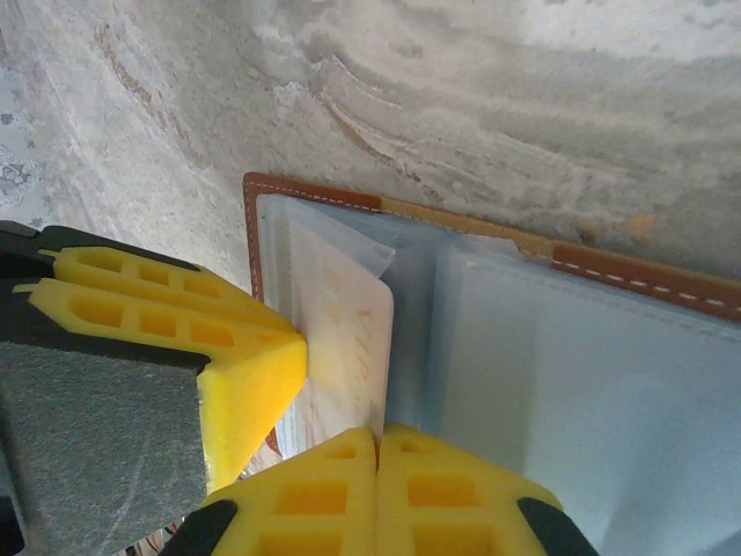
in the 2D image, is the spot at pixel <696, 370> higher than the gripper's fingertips yes
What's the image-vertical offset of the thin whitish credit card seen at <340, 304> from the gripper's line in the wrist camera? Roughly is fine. up by 24 mm
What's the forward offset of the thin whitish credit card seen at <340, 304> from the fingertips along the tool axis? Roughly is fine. roughly 19 mm
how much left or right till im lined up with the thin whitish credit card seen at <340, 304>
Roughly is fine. left by 8 mm
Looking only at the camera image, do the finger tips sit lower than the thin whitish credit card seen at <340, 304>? yes
